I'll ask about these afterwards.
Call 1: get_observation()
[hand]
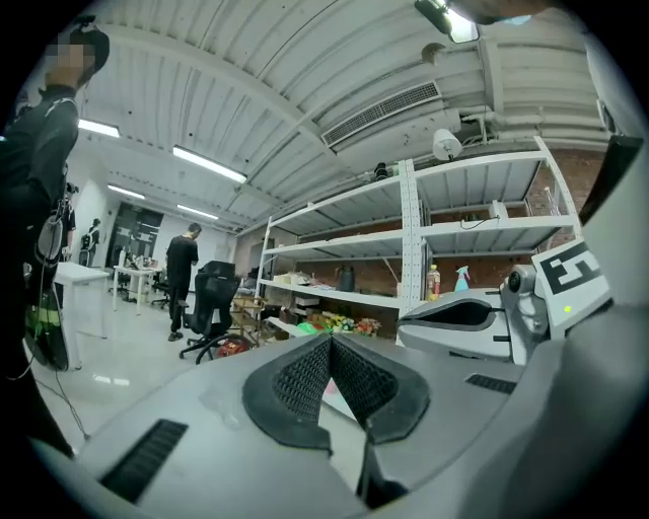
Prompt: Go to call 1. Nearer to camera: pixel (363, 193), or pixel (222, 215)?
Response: pixel (363, 193)

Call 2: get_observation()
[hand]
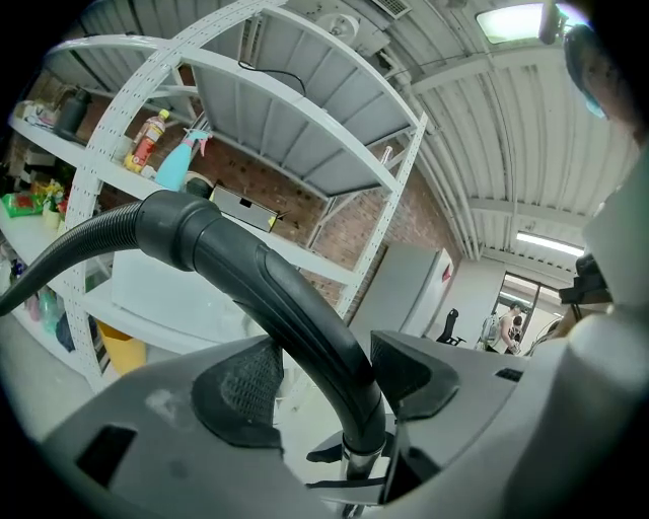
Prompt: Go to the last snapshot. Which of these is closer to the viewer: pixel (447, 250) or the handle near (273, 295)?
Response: the handle near (273, 295)

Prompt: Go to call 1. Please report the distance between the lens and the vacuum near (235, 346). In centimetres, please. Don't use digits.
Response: one hundred ten centimetres

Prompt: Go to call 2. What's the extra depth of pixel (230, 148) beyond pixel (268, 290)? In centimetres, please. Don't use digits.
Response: sixty-six centimetres

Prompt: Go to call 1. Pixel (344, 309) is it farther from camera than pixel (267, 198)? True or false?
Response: false

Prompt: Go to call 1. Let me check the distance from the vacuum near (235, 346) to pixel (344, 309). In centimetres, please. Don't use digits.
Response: one hundred six centimetres

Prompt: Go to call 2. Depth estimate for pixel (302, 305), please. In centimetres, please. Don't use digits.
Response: nine centimetres

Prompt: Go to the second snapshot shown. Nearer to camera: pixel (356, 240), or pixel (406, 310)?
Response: pixel (406, 310)

